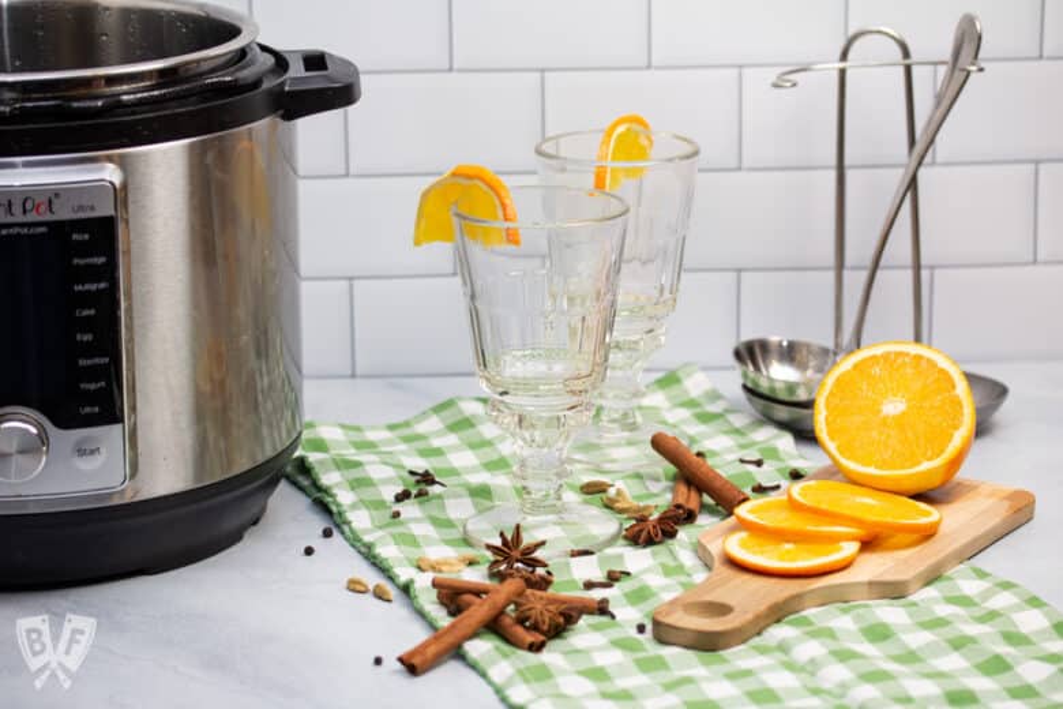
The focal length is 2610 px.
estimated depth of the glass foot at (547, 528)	1.25 m.
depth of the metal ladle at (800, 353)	1.43 m.
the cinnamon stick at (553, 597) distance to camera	1.16 m.
